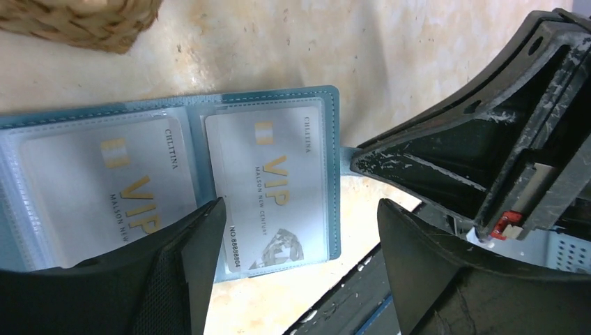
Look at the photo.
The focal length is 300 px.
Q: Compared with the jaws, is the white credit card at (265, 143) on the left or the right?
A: Easy: left.
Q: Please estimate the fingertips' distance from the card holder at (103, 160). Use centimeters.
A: It's 8.8 centimetres.
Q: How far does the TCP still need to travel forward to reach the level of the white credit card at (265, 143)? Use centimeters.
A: 2.4 centimetres in the pointing direction.
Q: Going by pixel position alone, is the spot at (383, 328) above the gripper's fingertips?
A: No.
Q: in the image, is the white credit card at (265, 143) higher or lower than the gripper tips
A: The white credit card at (265, 143) is higher in the image.
